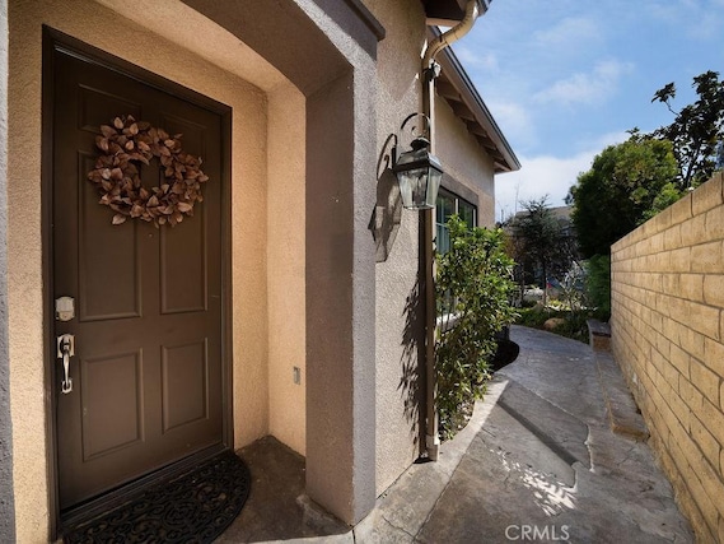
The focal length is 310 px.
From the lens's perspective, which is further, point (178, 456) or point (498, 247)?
point (498, 247)

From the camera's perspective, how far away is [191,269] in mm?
2453

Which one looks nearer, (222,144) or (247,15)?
(247,15)

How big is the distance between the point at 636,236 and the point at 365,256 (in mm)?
4015

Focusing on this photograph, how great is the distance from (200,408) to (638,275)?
16.7 ft

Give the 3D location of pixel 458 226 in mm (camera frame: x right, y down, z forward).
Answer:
(959, -460, 3213)

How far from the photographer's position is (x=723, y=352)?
1.82 meters

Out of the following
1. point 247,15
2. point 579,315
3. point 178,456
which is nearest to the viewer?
point 247,15

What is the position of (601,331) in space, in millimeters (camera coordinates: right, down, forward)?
(4909, 1237, 6744)

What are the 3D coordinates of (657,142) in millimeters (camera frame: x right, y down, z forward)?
(8024, -3545, 9004)

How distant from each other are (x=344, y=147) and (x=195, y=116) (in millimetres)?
1431

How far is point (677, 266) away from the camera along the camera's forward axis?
2619 mm

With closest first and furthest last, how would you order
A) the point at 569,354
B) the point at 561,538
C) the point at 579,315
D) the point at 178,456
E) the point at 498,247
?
the point at 561,538 < the point at 178,456 < the point at 498,247 < the point at 569,354 < the point at 579,315

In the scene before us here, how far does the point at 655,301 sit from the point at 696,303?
1.20 m

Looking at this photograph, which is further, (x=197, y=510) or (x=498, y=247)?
(x=498, y=247)

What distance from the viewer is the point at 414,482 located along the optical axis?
243 cm

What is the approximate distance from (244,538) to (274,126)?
10.0 ft

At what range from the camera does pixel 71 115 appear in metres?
1.89

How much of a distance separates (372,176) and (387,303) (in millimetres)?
905

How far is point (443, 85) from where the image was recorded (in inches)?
161

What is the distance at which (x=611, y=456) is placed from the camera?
293cm

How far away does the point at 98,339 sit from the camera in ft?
6.54

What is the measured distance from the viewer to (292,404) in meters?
2.74
